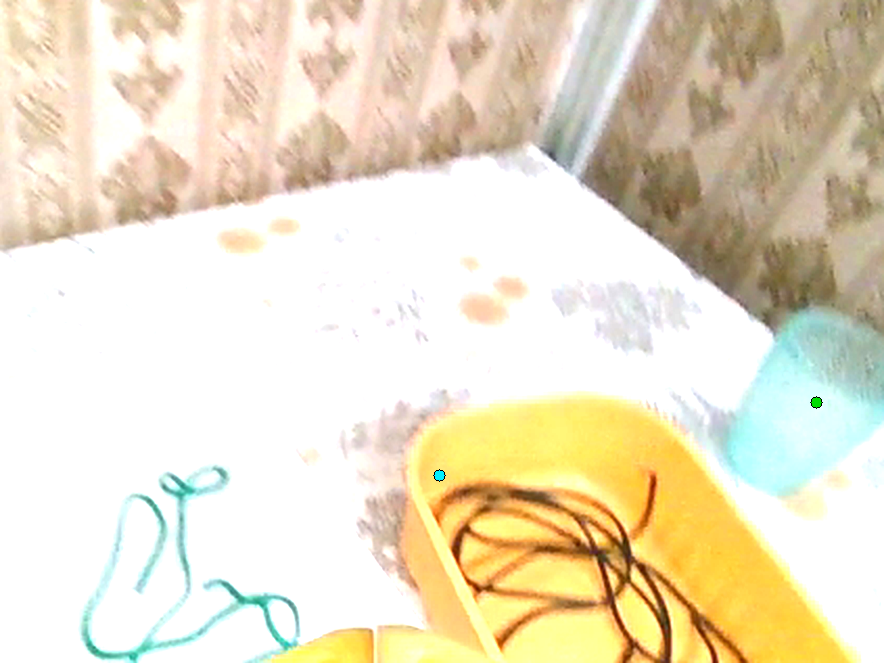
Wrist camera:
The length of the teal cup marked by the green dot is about 4 inches.
